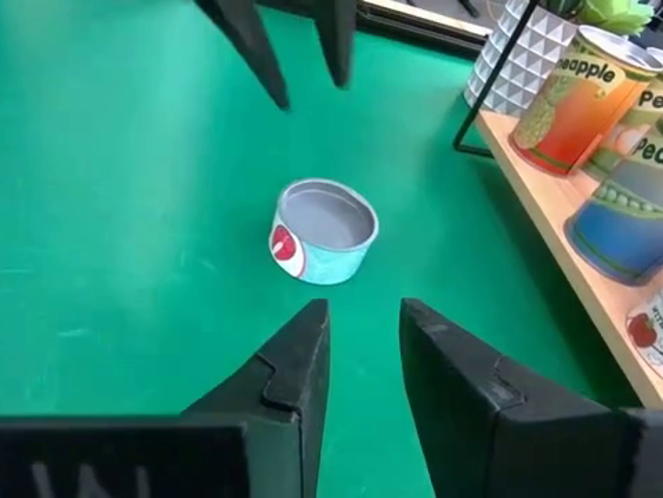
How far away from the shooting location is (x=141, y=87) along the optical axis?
36.4 cm

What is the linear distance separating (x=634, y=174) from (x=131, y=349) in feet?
0.979

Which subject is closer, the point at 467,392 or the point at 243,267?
the point at 467,392

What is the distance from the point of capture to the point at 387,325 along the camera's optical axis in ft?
0.901

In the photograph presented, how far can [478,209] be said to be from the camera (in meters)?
0.391

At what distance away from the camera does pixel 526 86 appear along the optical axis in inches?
18.20

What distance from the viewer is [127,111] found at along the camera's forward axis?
0.338 metres

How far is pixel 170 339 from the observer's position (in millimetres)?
225

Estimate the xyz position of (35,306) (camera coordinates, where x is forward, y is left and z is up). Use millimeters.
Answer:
(215, 142, -27)

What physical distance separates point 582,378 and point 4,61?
1.533 feet

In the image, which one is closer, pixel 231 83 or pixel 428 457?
pixel 428 457

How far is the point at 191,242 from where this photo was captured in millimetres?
271

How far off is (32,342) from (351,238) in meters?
0.171

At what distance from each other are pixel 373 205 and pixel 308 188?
0.082 metres

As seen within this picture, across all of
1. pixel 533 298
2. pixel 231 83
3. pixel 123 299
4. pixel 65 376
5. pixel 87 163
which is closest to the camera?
pixel 65 376

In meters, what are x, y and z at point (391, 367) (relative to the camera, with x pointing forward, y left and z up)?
(0.255, -0.034, -0.066)

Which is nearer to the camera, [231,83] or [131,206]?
[131,206]

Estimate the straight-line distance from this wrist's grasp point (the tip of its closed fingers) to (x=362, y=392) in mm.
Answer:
141

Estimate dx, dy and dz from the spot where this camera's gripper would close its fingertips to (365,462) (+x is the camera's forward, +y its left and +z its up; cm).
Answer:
(10.5, -0.6, -8.2)

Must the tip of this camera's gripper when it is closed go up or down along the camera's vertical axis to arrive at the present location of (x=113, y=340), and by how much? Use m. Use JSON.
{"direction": "down", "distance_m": 0.025}

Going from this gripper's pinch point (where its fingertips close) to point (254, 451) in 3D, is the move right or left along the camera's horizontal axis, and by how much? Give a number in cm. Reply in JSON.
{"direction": "left", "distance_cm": 1.6}

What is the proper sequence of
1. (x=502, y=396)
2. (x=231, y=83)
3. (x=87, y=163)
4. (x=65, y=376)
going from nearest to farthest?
(x=502, y=396)
(x=65, y=376)
(x=87, y=163)
(x=231, y=83)

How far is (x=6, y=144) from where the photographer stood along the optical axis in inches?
11.00

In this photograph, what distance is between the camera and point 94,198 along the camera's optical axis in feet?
0.889

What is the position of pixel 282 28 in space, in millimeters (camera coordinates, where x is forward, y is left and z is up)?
(533, 58, 259)

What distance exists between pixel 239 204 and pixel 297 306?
0.087 m
